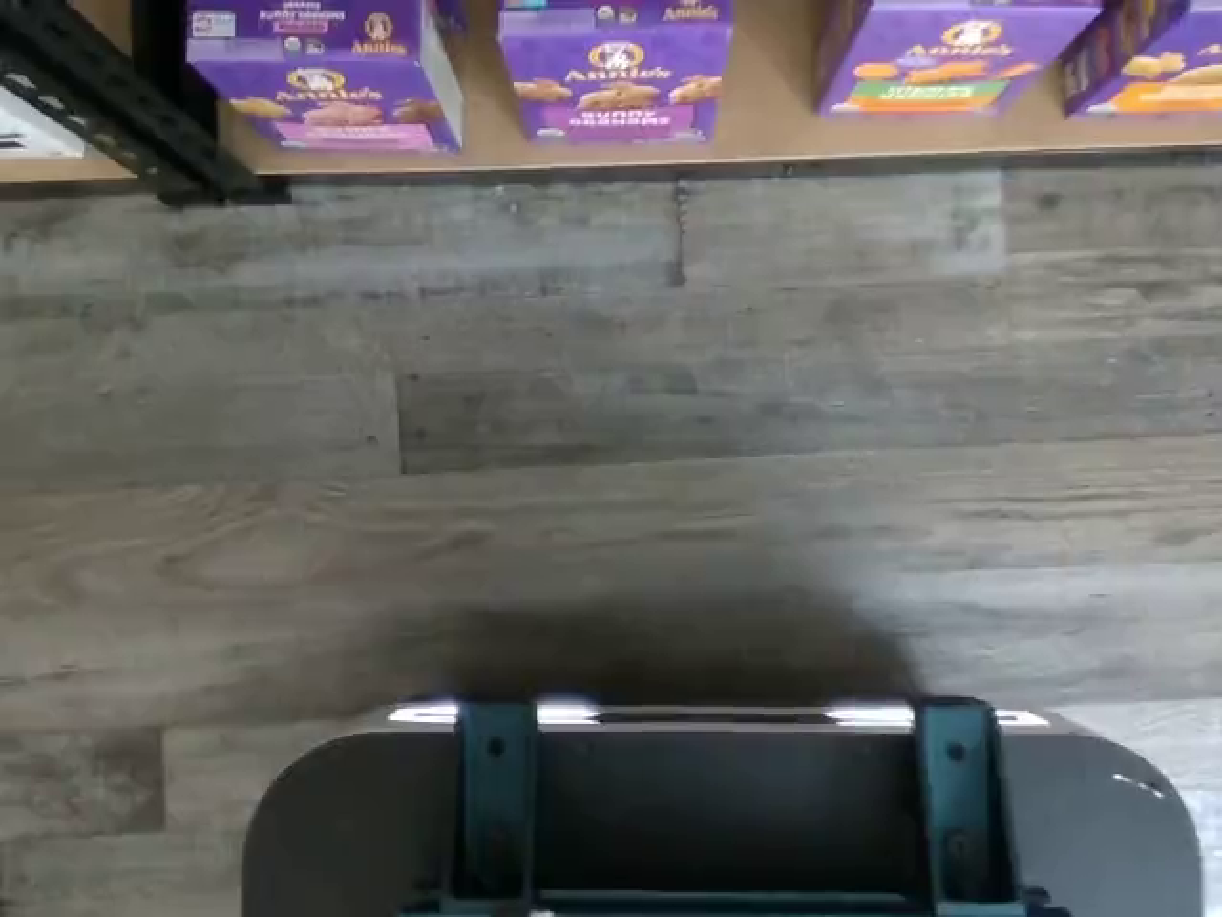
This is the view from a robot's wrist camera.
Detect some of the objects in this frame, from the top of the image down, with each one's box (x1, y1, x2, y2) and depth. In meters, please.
- purple snack box: [500, 0, 733, 143]; 0.732 m
- purple snack box: [187, 0, 462, 153]; 0.702 m
- purple snack box: [819, 0, 1102, 115]; 0.758 m
- purple snack box: [1062, 0, 1222, 117]; 0.754 m

